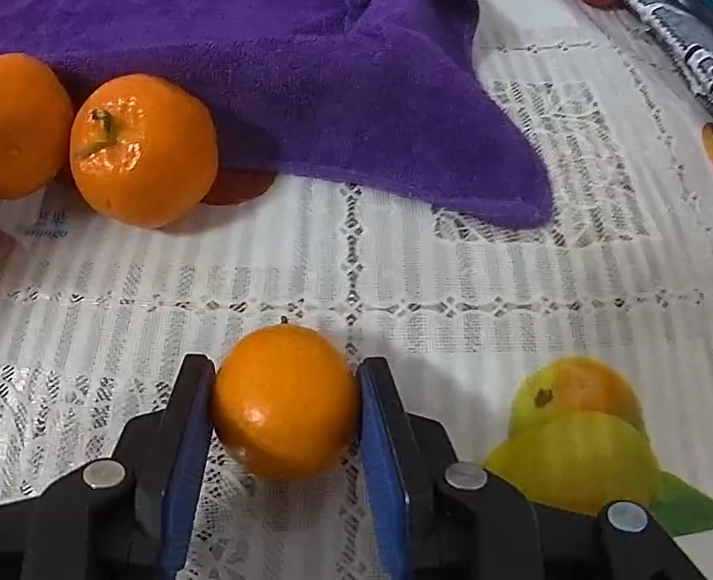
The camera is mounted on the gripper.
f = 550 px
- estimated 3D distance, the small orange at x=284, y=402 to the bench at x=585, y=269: 100 millimeters
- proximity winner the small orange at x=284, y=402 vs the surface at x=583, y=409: the small orange at x=284, y=402
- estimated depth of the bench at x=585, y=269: 153 millimeters
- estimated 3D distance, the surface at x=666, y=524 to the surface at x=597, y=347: 53 millimeters
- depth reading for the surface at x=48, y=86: 125 millimeters
